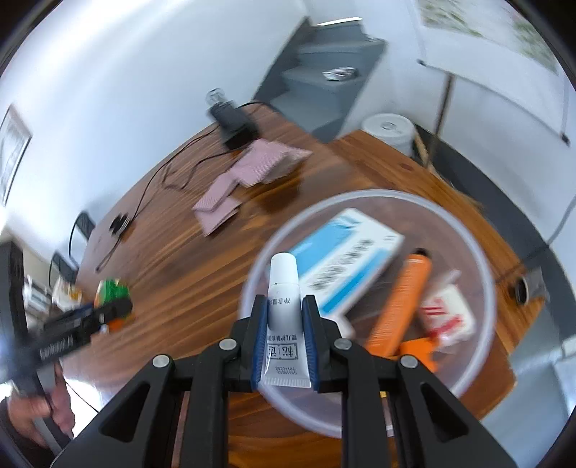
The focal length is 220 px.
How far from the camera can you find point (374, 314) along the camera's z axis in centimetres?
18.2

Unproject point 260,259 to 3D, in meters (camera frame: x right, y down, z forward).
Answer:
(-0.023, 0.014, 0.225)

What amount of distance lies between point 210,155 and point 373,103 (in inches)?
43.32

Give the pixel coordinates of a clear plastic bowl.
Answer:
[447, 240]

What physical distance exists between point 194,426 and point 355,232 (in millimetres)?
189

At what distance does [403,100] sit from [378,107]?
0.577 feet

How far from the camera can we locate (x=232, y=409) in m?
0.179

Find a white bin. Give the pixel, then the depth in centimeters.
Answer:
(389, 130), 98.0 centimeters

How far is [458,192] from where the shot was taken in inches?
35.78

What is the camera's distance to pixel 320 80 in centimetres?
107.4

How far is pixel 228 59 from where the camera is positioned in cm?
130.2

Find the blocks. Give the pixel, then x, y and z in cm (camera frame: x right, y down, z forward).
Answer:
(112, 292), at (-16.8, 4.5, 16.6)

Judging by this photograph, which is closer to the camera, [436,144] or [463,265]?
[463,265]

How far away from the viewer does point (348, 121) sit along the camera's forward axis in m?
1.129

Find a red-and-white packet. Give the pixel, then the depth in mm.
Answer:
(450, 317), 120 mm

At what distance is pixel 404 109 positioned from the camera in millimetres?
1036

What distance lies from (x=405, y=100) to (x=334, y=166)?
120.8cm

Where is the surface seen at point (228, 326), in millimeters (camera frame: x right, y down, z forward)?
(-63, 91, 237)

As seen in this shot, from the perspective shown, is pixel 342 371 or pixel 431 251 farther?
pixel 431 251

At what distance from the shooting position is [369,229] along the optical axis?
197 mm

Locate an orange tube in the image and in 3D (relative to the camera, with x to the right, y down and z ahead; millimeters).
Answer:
(403, 302), at (91, 43, 147)

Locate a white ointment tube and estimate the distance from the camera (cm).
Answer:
[284, 310], 11.5 cm

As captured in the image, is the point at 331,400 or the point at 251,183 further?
the point at 251,183
